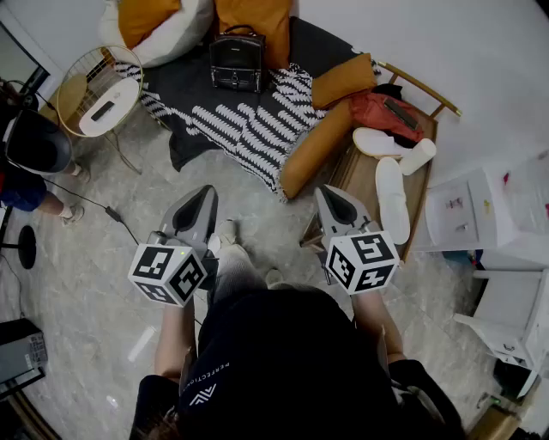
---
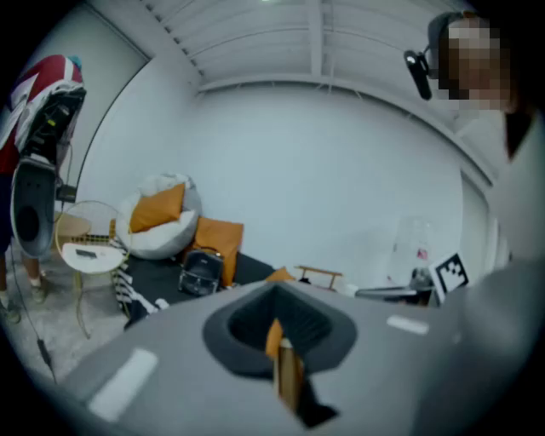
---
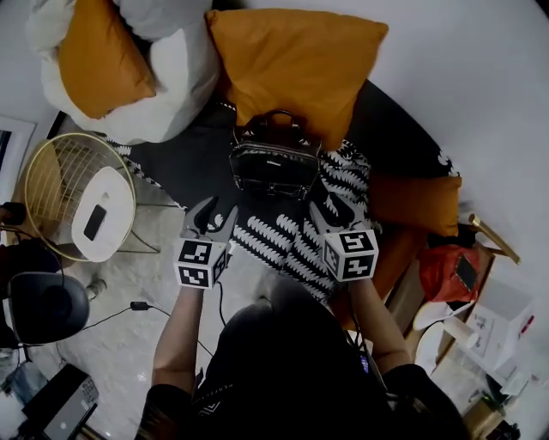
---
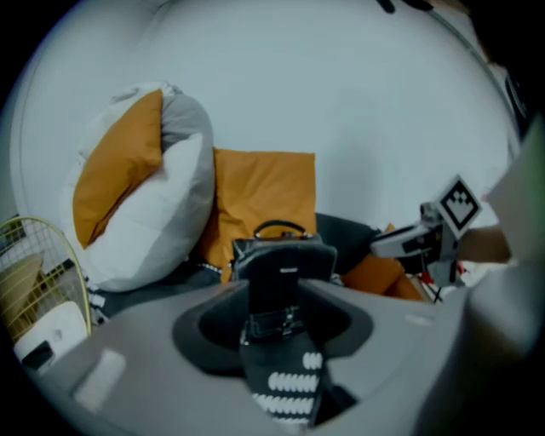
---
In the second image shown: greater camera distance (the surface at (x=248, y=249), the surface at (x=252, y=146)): surface at (x=252, y=146)
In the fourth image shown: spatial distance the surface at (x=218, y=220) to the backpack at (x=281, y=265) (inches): 11.5
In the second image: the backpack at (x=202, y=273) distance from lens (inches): 28.2
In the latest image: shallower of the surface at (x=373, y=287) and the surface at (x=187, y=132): surface at (x=187, y=132)
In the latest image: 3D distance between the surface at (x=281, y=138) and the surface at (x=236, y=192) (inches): 12.4
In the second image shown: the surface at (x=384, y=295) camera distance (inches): 5.6
